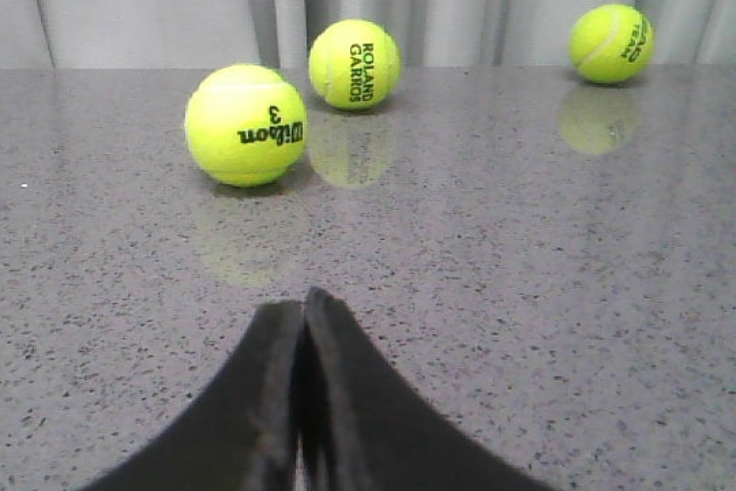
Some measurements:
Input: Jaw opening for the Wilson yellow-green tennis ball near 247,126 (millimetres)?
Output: 67mm.
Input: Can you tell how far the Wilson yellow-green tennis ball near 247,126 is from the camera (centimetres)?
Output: 34.6cm.
